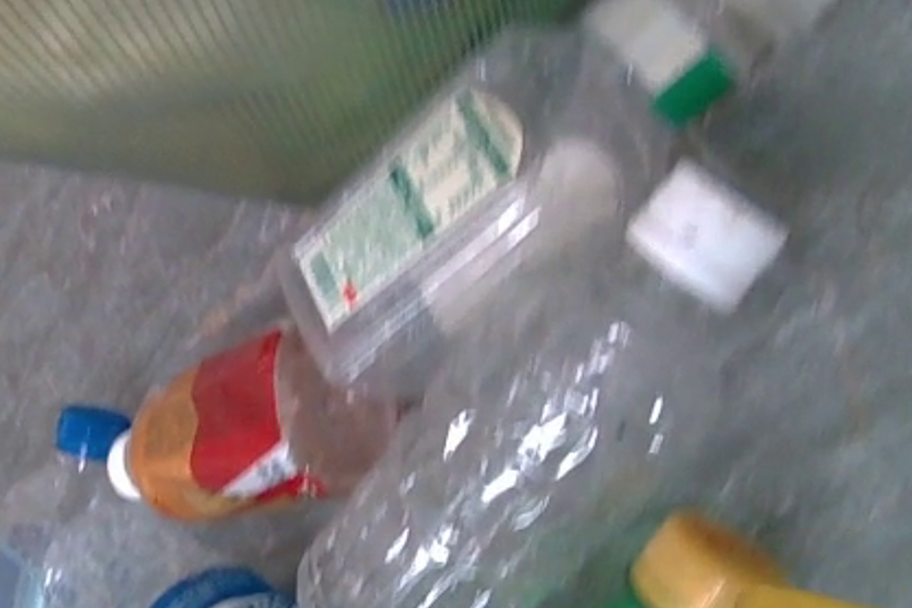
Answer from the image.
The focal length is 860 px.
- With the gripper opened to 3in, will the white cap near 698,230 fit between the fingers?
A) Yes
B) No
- A
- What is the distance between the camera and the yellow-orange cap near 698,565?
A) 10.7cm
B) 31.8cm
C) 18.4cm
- C
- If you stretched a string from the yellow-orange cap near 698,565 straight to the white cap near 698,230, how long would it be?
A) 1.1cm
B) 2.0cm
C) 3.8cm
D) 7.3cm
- D
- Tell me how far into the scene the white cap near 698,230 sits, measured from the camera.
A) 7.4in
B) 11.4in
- A
